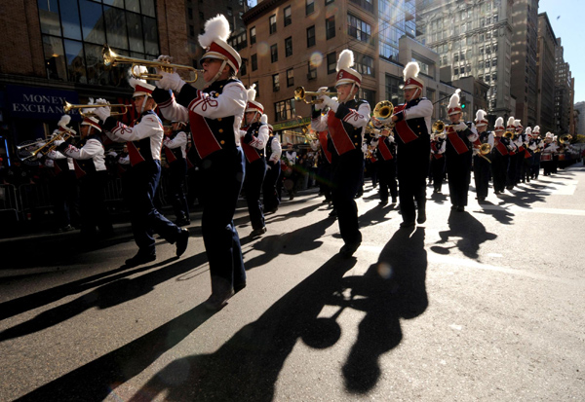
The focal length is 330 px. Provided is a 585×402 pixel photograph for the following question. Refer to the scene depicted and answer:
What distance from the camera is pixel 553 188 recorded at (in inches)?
443

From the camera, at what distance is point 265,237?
18.2 ft

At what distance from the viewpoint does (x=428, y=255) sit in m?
4.02

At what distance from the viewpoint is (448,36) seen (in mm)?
78500

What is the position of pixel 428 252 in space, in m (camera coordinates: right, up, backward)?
(1.69, -0.64, -4.15)

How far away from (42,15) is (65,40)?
128cm

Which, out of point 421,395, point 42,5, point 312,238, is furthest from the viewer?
point 42,5

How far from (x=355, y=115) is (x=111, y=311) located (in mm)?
3270

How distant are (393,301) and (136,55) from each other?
20.8m

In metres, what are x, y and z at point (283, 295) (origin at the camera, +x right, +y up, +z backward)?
(-0.09, -0.87, -3.06)

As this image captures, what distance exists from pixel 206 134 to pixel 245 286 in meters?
1.49

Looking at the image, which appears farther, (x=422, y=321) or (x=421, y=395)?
(x=422, y=321)

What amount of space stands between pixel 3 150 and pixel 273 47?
2935 centimetres

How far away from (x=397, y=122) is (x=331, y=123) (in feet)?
5.69

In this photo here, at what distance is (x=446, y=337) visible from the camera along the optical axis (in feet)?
7.28

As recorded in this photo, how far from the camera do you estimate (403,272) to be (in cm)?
349

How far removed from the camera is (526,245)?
4.23 metres

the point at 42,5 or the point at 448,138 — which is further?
the point at 42,5

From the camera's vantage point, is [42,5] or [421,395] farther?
[42,5]

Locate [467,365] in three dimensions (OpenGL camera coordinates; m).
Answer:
(1.01, -0.95, -1.92)

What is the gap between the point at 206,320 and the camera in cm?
265

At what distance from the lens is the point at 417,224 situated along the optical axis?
233 inches

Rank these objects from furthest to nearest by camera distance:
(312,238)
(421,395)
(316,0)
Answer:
(316,0) > (312,238) > (421,395)
